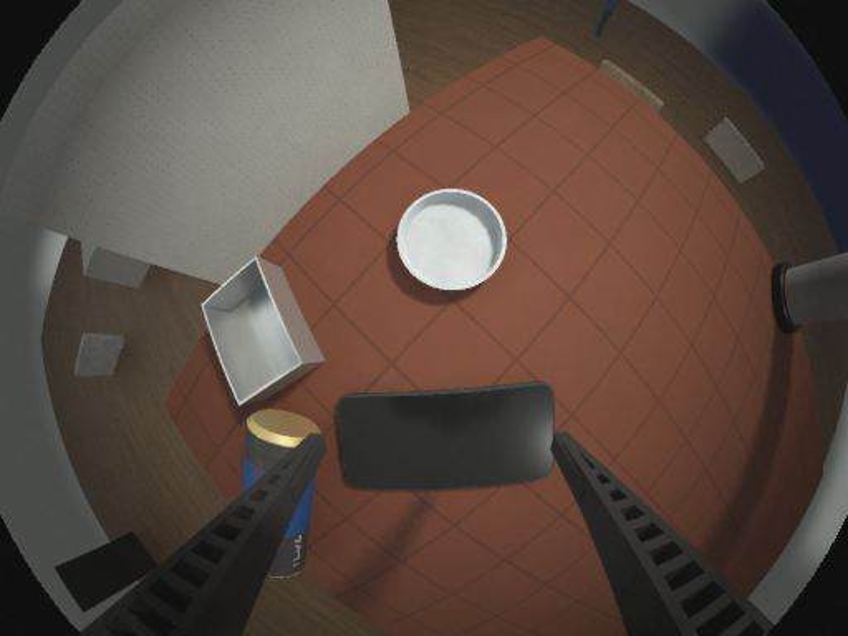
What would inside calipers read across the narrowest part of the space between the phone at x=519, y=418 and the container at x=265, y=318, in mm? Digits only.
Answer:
28
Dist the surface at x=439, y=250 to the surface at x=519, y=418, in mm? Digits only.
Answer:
124
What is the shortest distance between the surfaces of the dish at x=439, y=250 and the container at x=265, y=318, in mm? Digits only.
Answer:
83
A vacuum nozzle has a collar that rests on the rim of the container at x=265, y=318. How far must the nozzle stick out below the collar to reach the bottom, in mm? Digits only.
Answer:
33
